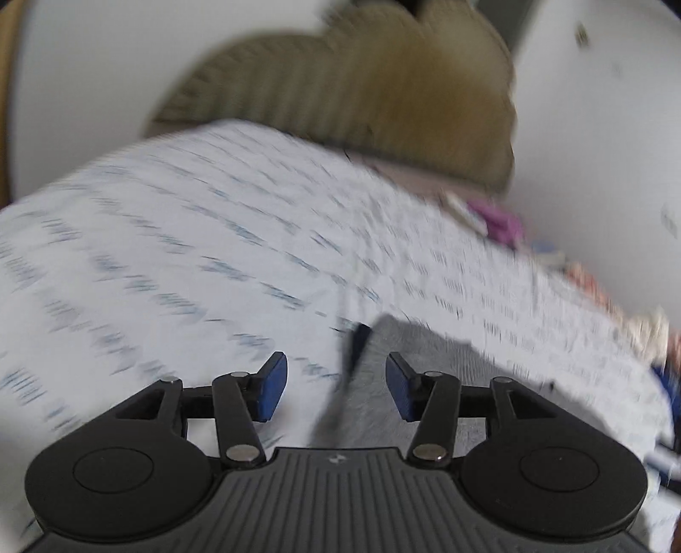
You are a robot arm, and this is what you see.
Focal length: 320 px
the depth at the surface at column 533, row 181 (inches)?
Looks like 71.4 in.
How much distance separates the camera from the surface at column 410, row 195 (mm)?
Somewhere near 675 mm.
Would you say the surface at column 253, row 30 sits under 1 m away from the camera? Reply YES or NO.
YES.
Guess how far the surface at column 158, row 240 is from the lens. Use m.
0.266 m from the camera.
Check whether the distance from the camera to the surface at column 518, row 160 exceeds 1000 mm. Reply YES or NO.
YES.
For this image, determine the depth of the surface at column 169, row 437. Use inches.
Close to 2.3 in.
